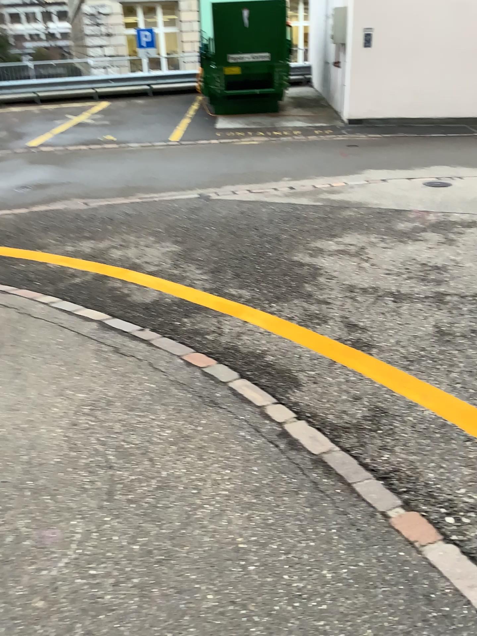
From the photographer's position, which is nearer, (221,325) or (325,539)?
(325,539)

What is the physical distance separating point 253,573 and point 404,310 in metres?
1.95

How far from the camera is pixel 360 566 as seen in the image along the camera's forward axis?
1.46 m

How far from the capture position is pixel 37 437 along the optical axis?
2.03 metres

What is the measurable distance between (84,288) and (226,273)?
96 centimetres

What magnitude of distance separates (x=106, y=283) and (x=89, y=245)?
859 millimetres

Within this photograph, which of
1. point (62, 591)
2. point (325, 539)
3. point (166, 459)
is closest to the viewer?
point (62, 591)

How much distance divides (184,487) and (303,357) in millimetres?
1025

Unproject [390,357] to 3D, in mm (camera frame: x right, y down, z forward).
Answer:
(742, 227, 2553)

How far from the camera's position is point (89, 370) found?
2.48 metres

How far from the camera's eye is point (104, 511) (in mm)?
1680

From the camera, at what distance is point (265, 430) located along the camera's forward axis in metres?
2.03

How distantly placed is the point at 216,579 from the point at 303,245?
303 centimetres

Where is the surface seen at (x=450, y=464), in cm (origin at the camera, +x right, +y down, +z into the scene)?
(75, 54, 185)

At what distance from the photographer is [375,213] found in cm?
489

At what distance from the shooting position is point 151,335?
2.81m

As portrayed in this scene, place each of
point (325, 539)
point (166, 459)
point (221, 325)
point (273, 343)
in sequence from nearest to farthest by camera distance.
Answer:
point (325, 539) → point (166, 459) → point (273, 343) → point (221, 325)

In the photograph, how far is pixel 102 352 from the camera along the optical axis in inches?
104

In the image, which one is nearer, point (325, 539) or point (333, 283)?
point (325, 539)

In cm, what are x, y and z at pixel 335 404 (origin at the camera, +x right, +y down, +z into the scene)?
(41, 39, 220)

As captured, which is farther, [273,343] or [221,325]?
[221,325]

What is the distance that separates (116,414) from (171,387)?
0.93ft

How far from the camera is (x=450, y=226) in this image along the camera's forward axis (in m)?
4.45
